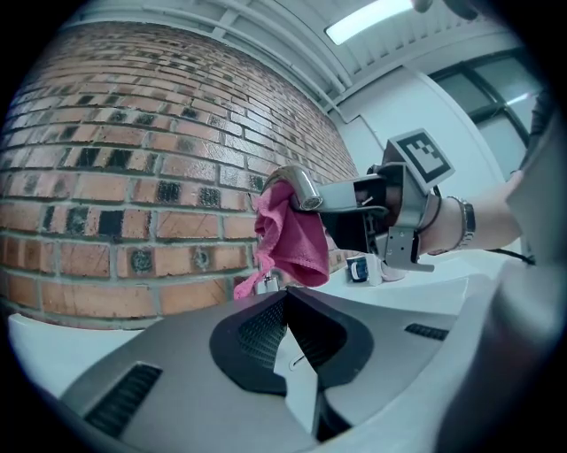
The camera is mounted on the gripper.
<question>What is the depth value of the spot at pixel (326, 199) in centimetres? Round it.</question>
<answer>about 14 cm</answer>
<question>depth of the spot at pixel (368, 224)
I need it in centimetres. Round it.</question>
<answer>about 15 cm</answer>
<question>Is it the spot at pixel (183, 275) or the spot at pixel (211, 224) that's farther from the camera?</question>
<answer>the spot at pixel (211, 224)</answer>
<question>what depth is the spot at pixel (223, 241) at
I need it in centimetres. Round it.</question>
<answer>about 25 cm</answer>
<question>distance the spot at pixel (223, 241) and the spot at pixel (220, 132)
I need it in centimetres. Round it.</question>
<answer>about 30 cm</answer>
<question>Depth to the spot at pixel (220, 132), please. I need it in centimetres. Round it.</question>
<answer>about 30 cm</answer>
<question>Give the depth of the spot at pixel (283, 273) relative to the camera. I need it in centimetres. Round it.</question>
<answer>about 32 cm</answer>
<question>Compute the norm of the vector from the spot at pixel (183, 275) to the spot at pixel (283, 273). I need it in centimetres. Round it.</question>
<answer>about 22 cm</answer>
